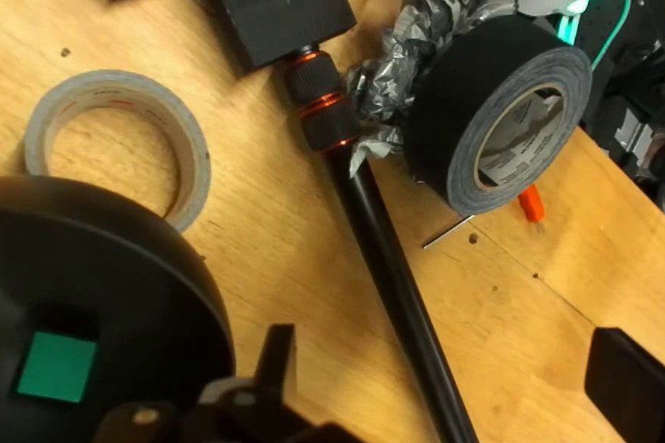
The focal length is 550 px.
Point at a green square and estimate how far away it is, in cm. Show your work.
Position in the image: (58, 366)
Edges: (48, 399), (63, 335)
Span in pixels = √((63 − 48)² + (399 − 335)²) = 66 px
True span ≈ 3.4 cm
Distance from the camera = focal length × true span ÷ span in pixels = 550 × 3.4 ÷ 66 = 28.3 cm
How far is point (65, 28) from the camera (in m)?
0.319
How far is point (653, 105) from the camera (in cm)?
62.5
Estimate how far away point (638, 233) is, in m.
0.546
